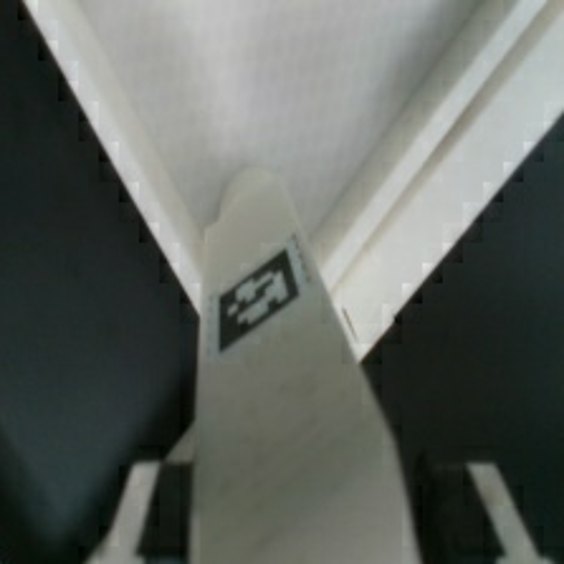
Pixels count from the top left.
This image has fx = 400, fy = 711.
Is there a panel in view? (yes/no)

Yes.

